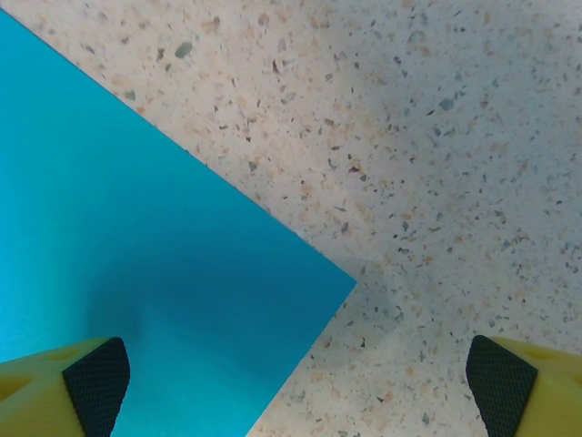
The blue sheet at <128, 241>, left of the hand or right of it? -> Left.
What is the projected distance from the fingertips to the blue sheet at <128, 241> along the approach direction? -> 2.1 cm.
